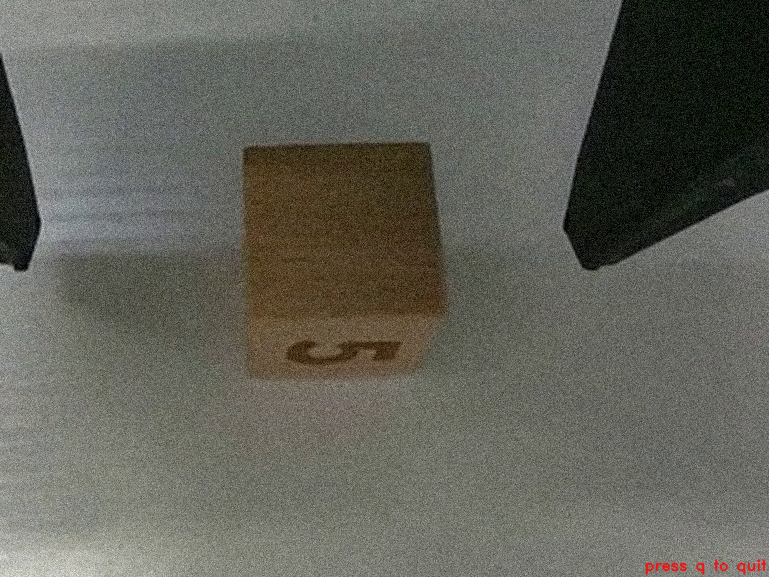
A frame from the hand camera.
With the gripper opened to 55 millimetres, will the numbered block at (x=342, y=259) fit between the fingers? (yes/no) Yes
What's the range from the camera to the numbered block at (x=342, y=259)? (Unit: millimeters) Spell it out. One hundred thirty-six millimetres
